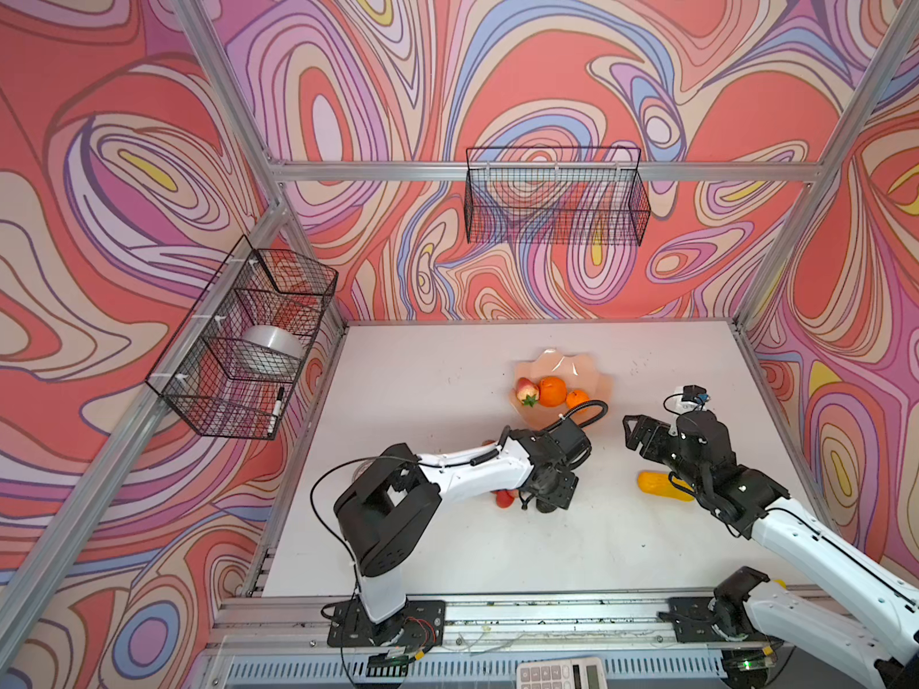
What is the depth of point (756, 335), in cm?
122.8
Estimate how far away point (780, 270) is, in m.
1.111
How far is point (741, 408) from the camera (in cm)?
105.3
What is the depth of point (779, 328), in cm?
111.3
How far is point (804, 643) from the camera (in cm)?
55.2
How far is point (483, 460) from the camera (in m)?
0.556
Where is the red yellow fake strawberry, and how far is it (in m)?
(526, 391), 0.990 m
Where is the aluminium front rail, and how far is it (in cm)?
(591, 623), 76.0 cm
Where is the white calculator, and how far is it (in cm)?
(556, 669), 68.7 cm
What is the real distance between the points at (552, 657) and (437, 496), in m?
0.460
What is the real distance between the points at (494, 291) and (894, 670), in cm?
104.0
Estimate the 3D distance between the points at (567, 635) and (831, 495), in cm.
64.9
